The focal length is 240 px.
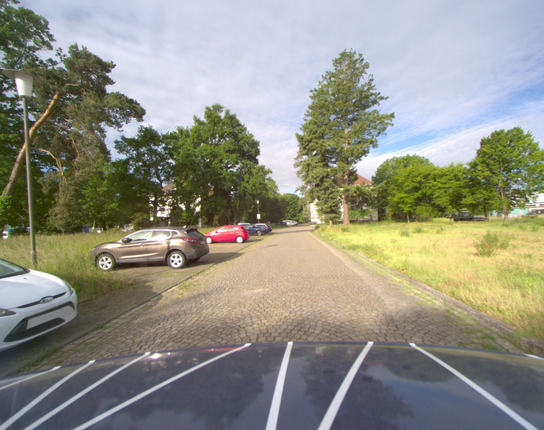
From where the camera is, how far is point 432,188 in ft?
125

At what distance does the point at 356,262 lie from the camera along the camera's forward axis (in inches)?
354

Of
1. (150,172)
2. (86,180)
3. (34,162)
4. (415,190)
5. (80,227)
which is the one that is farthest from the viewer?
(80,227)

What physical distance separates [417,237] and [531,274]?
1182cm

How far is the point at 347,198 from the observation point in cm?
3956

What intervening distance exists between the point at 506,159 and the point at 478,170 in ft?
9.34

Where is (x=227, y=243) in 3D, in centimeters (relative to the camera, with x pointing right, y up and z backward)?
(-371, -242, -2051)

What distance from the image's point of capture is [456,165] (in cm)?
3702

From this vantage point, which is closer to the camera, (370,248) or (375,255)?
(375,255)

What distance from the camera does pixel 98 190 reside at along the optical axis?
50087 millimetres

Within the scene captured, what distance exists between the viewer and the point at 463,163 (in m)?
36.3

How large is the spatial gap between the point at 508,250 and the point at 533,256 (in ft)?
4.37

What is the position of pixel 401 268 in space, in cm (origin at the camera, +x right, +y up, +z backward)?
(340, -142, -593)

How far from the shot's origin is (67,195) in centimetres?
2475

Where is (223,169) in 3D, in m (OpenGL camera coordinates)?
(-9.57, 8.95, -48.94)

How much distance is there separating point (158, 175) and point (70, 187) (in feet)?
52.4

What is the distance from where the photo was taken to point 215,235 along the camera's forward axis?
1952 cm

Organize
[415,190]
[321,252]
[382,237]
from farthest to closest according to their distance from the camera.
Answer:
1. [415,190]
2. [382,237]
3. [321,252]

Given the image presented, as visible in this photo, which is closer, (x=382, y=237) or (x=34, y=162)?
(x=382, y=237)

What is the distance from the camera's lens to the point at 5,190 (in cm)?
2389

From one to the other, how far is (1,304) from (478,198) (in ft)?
132

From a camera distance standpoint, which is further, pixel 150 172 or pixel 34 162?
pixel 150 172

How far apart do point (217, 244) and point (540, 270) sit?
18.6 meters
